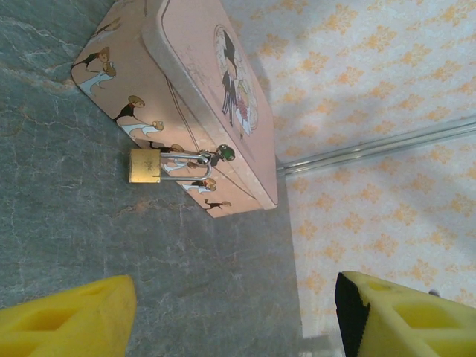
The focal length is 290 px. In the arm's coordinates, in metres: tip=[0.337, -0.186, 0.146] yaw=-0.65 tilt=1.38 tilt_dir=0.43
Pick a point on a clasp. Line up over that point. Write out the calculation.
Clasp: pixel (224, 154)
Where the gripper would land: left of the picture
Offset right in the picture ~ 0.101 m
Offset up in the picture ~ 0.148 m
Picture right, in the arm's axes = (cos(yaw), sin(yaw)) = (cos(-0.65), sin(-0.65)) = (0.796, -0.605)
Picture up, in the arm's axes = (-sin(yaw), cos(yaw)) = (0.605, 0.796)
Move = offset right * picture right + offset up * picture up = 0.101 * (0.796, -0.605) + 0.148 * (0.605, 0.796) = (0.170, 0.057) m
Target = tip + move = (0.337, -0.186) + (0.170, 0.057) = (0.507, -0.129) m
Length of the move = sqrt(0.170**2 + 0.057**2) = 0.179 m
Lined up already (within 0.02 m)? 0.179 >= 0.02, so no
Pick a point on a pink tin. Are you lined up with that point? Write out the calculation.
Pink tin: pixel (186, 89)
Where the gripper would land: left of the picture
Offset right in the picture ~ 0.027 m
Offset up in the picture ~ 0.155 m
Picture right, in the arm's axes = (cos(yaw), sin(yaw)) = (cos(-0.65), sin(-0.65)) = (0.796, -0.605)
Picture up, in the arm's axes = (-sin(yaw), cos(yaw)) = (0.605, 0.796)
Move = offset right * picture right + offset up * picture up = 0.027 * (0.796, -0.605) + 0.155 * (0.605, 0.796) = (0.115, 0.107) m
Target = tip + move = (0.337, -0.186) + (0.115, 0.107) = (0.452, -0.079) m
Length of the move = sqrt(0.115**2 + 0.107**2) = 0.157 m
Lined up (within 0.02 m)? 0.157 >= 0.02, so no
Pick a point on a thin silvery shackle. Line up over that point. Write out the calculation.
Thin silvery shackle: pixel (192, 168)
Where the gripper would land: left of the picture
Offset right in the picture ~ 0.112 m
Offset up in the picture ~ 0.152 m
Picture right, in the arm's axes = (cos(yaw), sin(yaw)) = (cos(-0.65), sin(-0.65)) = (0.796, -0.605)
Picture up, in the arm's axes = (-sin(yaw), cos(yaw)) = (0.605, 0.796)
Move = offset right * picture right + offset up * picture up = 0.112 * (0.796, -0.605) + 0.152 * (0.605, 0.796) = (0.181, 0.053) m
Target = tip + move = (0.337, -0.186) + (0.181, 0.053) = (0.518, -0.133) m
Length of the move = sqrt(0.181**2 + 0.053**2) = 0.189 m
Lined up already (within 0.02 m)? 0.189 >= 0.02, so no
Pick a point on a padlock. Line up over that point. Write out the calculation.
Padlock: pixel (146, 166)
Where the gripper would land: left of the picture
Offset right in the picture ~ 0.064 m
Offset up in the picture ~ 0.126 m
Picture right, in the arm's axes = (cos(yaw), sin(yaw)) = (cos(-0.65), sin(-0.65)) = (0.796, -0.605)
Picture up, in the arm's axes = (-sin(yaw), cos(yaw)) = (0.605, 0.796)
Move = offset right * picture right + offset up * picture up = 0.064 * (0.796, -0.605) + 0.126 * (0.605, 0.796) = (0.127, 0.062) m
Target = tip + move = (0.337, -0.186) + (0.127, 0.062) = (0.464, -0.124) m
Length of the move = sqrt(0.127**2 + 0.062**2) = 0.141 m
Lined up already (within 0.02 m)? 0.141 >= 0.02, so no
